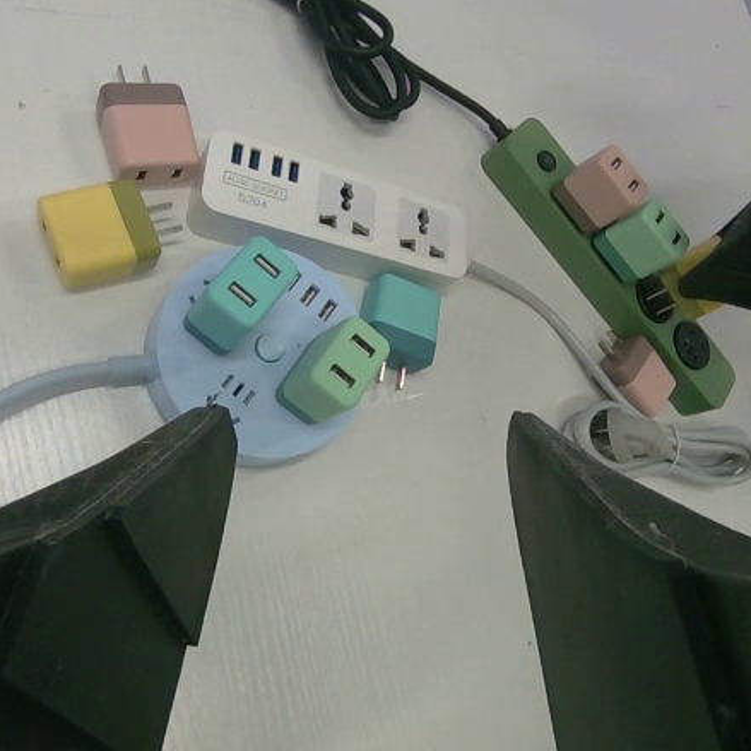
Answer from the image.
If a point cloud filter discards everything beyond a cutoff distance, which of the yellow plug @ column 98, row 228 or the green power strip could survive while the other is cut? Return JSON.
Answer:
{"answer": "the yellow plug"}
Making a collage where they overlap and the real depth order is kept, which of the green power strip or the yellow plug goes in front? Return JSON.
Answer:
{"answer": "the yellow plug"}
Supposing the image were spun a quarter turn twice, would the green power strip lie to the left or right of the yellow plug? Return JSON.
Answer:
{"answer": "left"}
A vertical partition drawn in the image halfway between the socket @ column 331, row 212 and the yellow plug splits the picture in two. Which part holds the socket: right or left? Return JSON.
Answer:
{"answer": "right"}
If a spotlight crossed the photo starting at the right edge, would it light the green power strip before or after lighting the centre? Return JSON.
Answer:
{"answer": "before"}
